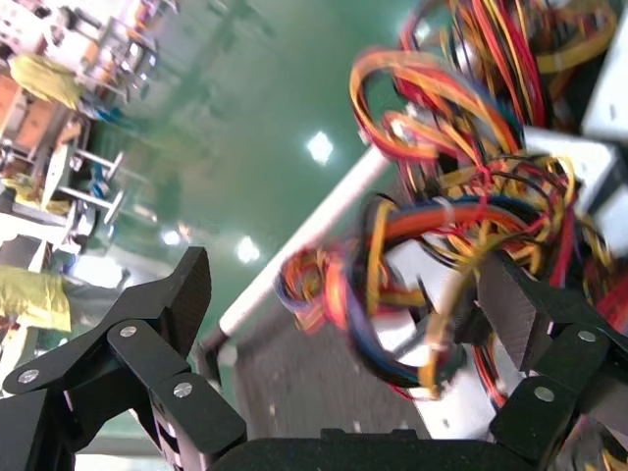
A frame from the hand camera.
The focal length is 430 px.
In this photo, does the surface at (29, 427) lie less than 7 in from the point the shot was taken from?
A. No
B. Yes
B.
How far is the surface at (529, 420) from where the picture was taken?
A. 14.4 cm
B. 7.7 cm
B.
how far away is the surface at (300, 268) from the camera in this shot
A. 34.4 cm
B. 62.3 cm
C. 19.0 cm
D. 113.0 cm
A.
